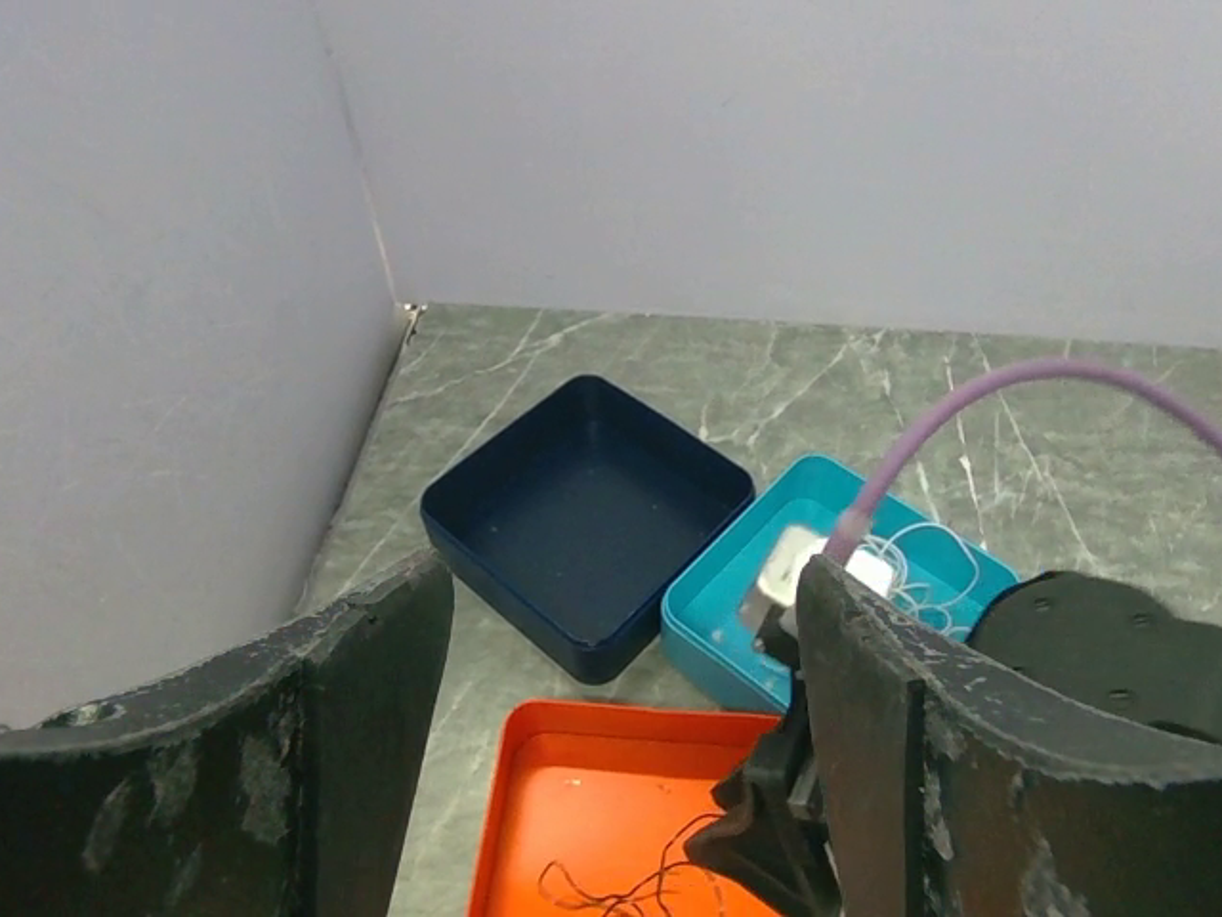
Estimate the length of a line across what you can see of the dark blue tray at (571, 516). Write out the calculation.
Physical size ≈ 19.8 cm
Edges: (499, 611), (665, 418)
Apparent size = √((665 − 499)² + (611 − 418)²) = 255 px
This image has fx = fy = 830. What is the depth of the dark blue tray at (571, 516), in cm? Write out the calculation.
Distance = focal length × physical size ÷ apparent size = 830 × 19.8 ÷ 255 = 64.4 cm
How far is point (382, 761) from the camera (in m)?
0.110
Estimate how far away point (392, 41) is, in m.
0.637
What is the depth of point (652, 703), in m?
0.557
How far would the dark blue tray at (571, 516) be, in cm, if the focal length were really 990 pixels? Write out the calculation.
Distance = focal length × physical size ÷ apparent size = 990 × 19.8 ÷ 255 = 76.9 cm
